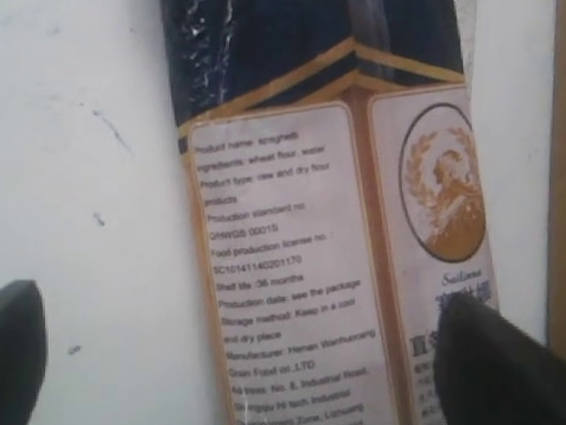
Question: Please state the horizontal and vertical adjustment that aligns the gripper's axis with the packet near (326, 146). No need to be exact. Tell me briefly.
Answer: Shift 2 centimetres right and 3 centimetres up.

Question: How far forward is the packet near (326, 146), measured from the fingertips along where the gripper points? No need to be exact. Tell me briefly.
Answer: Roughly 4 centimetres.

